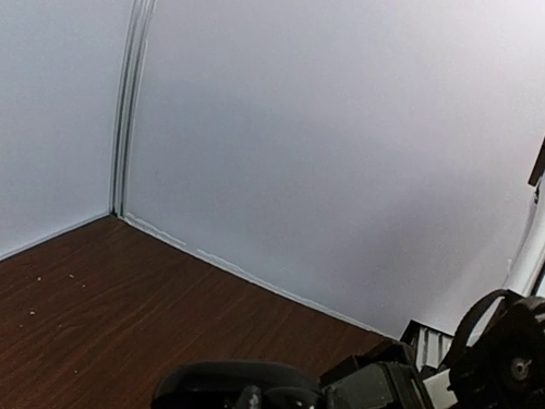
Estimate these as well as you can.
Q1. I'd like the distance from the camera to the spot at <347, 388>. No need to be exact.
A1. Around 13 centimetres

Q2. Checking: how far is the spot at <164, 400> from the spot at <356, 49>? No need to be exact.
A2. Around 59 centimetres

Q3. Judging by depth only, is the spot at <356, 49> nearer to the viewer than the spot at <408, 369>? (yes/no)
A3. No

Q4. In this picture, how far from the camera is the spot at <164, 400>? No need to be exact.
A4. Around 9 centimetres

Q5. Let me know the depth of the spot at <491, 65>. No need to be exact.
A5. Around 48 centimetres

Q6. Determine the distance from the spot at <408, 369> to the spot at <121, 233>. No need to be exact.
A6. Around 70 centimetres

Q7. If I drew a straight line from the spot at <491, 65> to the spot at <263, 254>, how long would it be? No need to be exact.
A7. Around 54 centimetres

